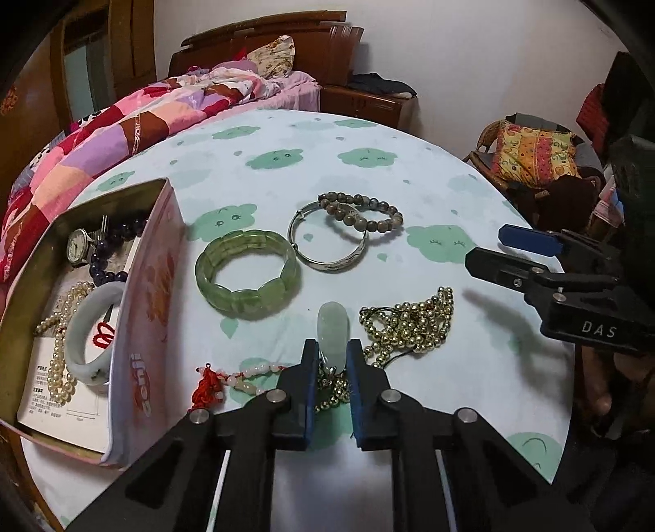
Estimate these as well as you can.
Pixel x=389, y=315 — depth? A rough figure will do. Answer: Roughly 15 centimetres.
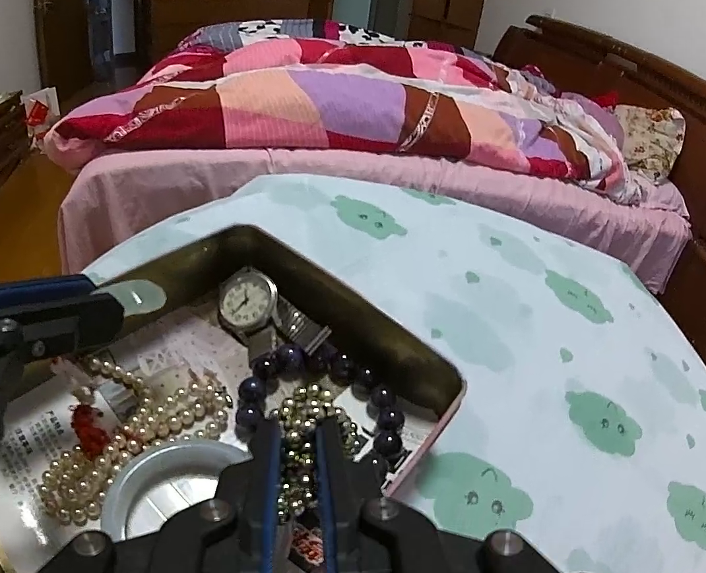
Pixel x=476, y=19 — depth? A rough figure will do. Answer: Roughly 285 centimetres.
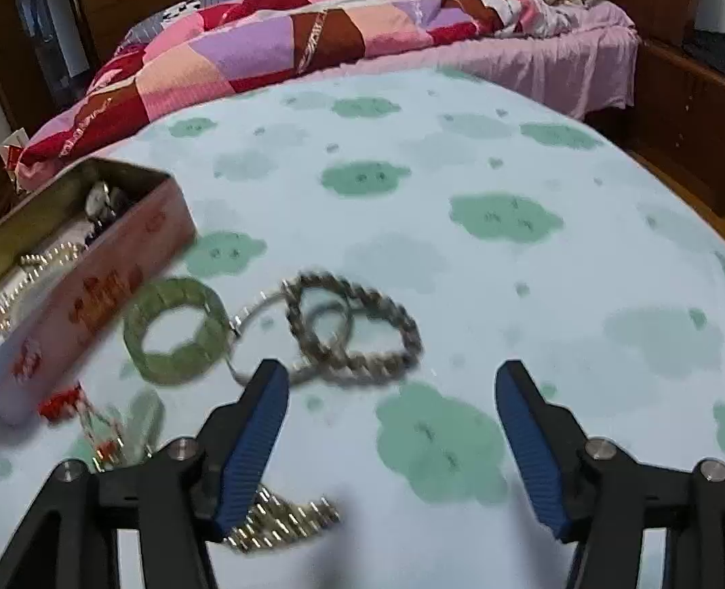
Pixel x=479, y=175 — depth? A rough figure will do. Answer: Roughly 28 centimetres.
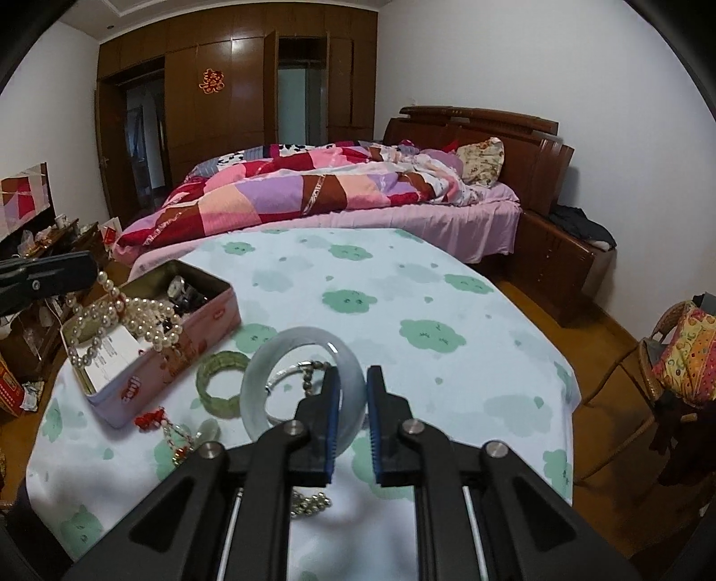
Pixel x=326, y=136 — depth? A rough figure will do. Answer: Roughly 294 centimetres.
